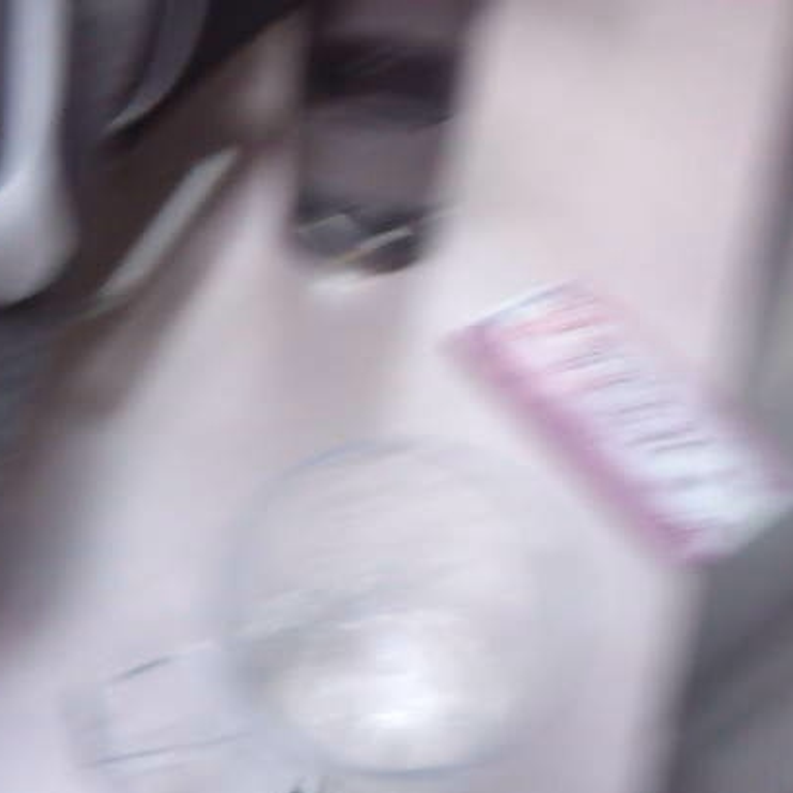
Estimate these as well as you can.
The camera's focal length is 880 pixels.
<question>What's your best estimate of how long the pink packet is? Tell me briefly.</question>
<answer>Maybe 130 mm.</answer>
<question>Quick one: depth of the pink packet? Tell me briefly.</question>
<answer>I'd say 332 mm.</answer>
